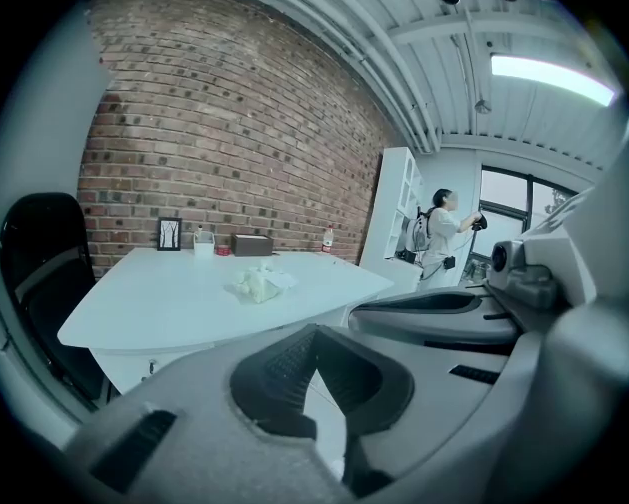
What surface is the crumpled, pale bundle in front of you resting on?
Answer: A white tabletop
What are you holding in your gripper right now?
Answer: Nothing; the gripper's jaws are empty.
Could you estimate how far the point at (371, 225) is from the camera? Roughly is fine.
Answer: 5 ft
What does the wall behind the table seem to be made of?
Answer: It seems to be made of reddish-brown bricks.
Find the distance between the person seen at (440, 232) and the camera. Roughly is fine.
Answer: 4 ft
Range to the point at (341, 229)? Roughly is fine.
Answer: 4 ft
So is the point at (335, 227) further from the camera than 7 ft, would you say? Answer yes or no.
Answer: no
